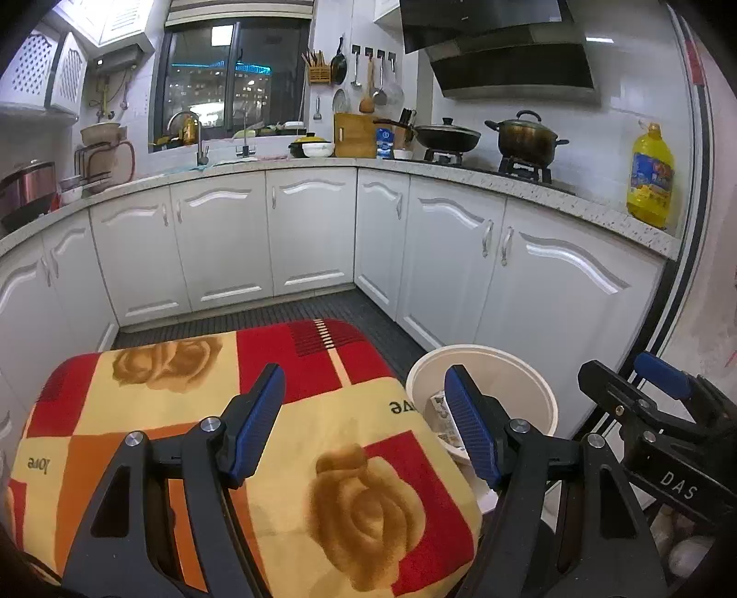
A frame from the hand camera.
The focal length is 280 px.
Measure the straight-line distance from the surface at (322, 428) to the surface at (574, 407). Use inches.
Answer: approx. 25.4 in
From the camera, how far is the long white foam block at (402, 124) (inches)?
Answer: long white foam block not found
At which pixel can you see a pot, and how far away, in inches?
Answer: (525, 138), 28.1 in
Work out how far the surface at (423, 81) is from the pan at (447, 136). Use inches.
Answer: approx. 27.9 in
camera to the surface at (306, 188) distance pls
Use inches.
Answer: approx. 50.1 in
